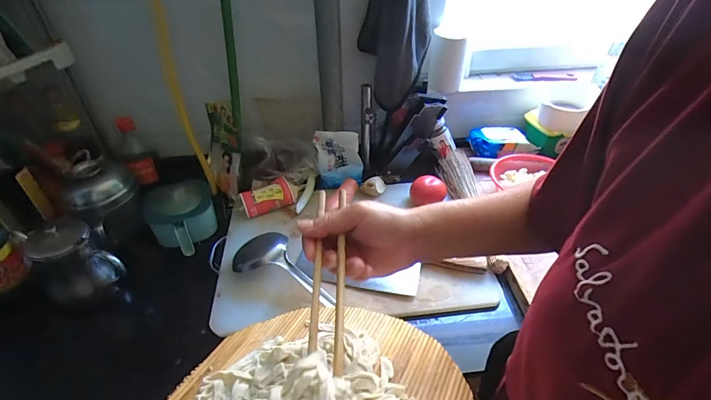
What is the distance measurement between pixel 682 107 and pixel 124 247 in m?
0.81

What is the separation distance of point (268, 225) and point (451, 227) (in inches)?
19.77

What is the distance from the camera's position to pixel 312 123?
91.9cm

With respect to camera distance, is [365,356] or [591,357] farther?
[365,356]

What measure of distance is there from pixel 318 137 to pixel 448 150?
0.32 metres

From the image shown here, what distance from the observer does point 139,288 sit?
0.73 m

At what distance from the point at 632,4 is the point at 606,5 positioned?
71 mm

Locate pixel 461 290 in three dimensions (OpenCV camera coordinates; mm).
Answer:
(182, 155, 647)

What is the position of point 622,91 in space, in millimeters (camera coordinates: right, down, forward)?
(165, -67, 233)

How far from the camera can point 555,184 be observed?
0.34m

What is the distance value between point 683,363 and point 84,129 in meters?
0.98

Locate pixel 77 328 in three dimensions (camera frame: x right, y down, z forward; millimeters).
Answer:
(-544, 252, 735)

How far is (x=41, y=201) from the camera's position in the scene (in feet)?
2.45

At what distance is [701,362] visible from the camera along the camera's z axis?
153mm

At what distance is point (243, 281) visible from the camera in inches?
27.07

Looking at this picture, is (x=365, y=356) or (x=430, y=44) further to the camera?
(x=430, y=44)

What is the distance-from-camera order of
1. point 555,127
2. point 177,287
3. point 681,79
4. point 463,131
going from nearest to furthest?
point 681,79 < point 177,287 < point 555,127 < point 463,131

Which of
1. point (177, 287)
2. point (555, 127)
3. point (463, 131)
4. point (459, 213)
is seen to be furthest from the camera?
point (463, 131)

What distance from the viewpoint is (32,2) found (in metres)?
0.68

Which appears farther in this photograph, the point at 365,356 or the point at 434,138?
the point at 434,138

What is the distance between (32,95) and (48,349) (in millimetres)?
476

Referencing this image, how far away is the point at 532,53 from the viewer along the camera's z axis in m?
1.03

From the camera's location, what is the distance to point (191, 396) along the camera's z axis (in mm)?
367
